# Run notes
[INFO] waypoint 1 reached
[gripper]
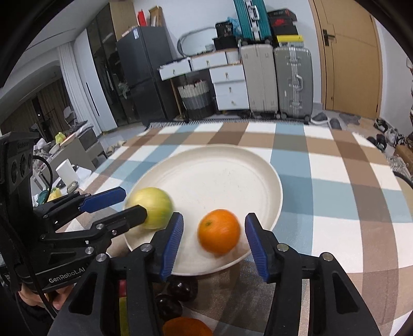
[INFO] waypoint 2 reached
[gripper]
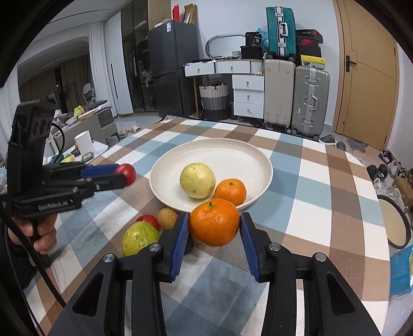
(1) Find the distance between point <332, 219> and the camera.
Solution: around 17.8 cm
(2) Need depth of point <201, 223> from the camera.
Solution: around 11.0 cm
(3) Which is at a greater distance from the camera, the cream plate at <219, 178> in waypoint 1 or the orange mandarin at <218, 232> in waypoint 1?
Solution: the cream plate
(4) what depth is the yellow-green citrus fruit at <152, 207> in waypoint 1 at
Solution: around 15.1 cm
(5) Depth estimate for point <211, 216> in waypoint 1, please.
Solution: around 12.8 cm
